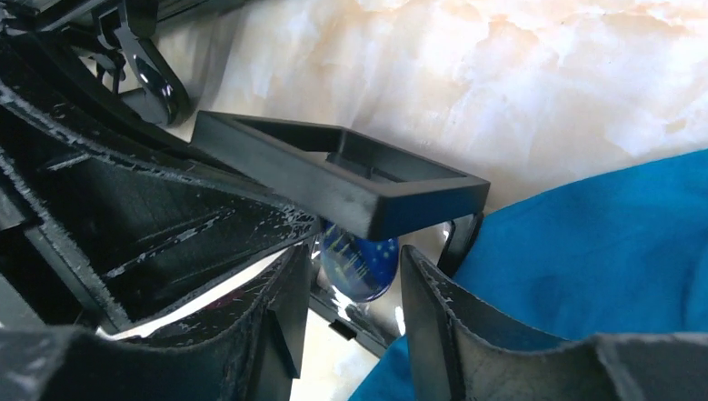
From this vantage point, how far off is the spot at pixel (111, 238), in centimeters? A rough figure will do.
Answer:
roughly 13 cm
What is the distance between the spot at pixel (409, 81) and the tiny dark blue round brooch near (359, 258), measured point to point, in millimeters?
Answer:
roughly 72 mm
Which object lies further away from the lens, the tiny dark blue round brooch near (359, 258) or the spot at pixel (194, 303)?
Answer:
the spot at pixel (194, 303)
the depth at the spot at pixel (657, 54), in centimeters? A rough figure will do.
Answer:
roughly 11 cm
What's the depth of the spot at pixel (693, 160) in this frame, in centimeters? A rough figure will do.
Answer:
roughly 10 cm
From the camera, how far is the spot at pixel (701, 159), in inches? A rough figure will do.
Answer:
roughly 4 in
